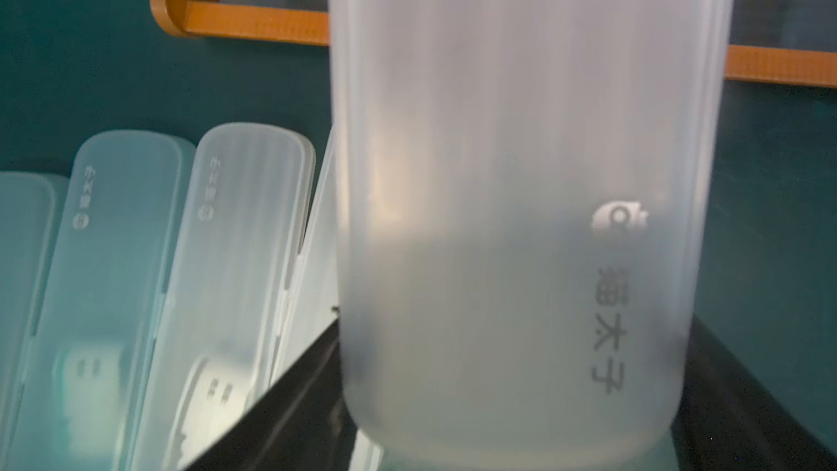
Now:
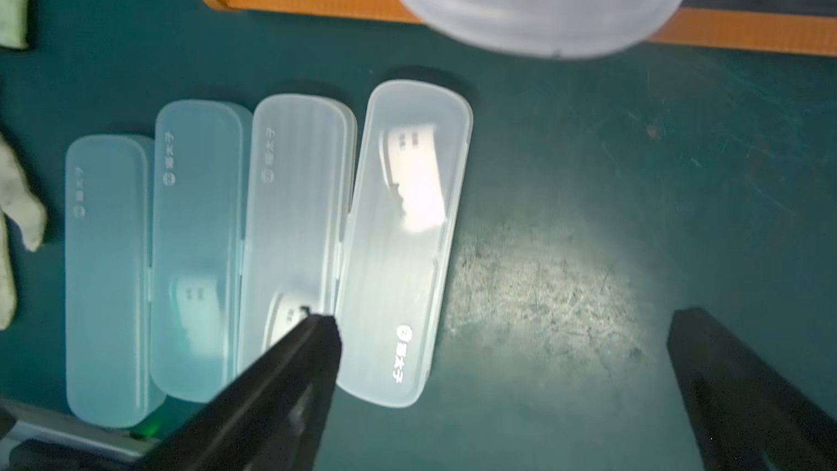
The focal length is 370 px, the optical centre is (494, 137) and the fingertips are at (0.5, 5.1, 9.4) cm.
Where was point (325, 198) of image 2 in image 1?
[271, 238]
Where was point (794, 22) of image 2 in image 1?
[739, 50]
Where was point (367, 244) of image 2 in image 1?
[317, 290]
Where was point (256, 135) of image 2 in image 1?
[198, 167]
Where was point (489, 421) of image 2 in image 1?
out of view
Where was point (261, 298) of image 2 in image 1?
[177, 367]
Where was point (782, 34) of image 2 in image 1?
[730, 60]
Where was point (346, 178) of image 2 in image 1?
[298, 214]
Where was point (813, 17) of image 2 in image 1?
[753, 47]
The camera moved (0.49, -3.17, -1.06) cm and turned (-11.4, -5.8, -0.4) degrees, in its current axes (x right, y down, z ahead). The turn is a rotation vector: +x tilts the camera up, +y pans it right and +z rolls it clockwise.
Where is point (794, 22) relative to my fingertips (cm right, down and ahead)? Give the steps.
Same point in image 1: (739, 50)
Lens distortion: small
Corrected for the turn = (739, 50) rotated by (11.4, 5.8, 0.4) degrees = (820, -42)
Disparity in y = -42 - 22 = -64 px
Pixels from centre = -42 - 137 = -179 px
Depth = (focal length * move down - pixels from centre * move ahead) / disparity = (370 * (-3.17) - (-179) * (-1.06)) / (-64) = (-1172.9 - 189.74) / (-64) = -1362.64 / (-64) = 21.3 cm
Right of the camera ~ 17.3 cm
Down from the camera ~ -6.2 cm
From the fingertips = (right, down, depth) - fingertips = (17.3, -6.2, 21.3) - (0.5, 5.1, 9.4) = (16.8, -11.3, 11.9) cm
If I closed now, would that point be between the fingertips? no
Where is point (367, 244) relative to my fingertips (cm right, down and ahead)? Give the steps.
Same point in image 1: (317, 290)
Lens distortion: small
Corrected for the turn = (317, 290) rotated by (11.4, 5.8, 0.4) degrees = (369, 204)
Disparity in y = 204 - 244 = -40 px
Pixels from centre = 204 - 137 = 67 px
Depth = (focal length * move down - pixels from centre * move ahead) / disparity = (370 * (-3.17) - 67 * (-1.06)) / (-40) = (-1172.9 - (-71.02)) / (-40) = -1101.88 / (-40) = 27.5 cm
Right of the camera ~ -9.5 cm
Down from the camera ~ 7.4 cm
From the fingertips = (right, down, depth) - fingertips = (-9.5, 7.4, 27.5) - (0.5, 5.1, 9.4) = (-10.0, 2.3, 18.1) cm
If I closed now, would that point be between the fingertips? no
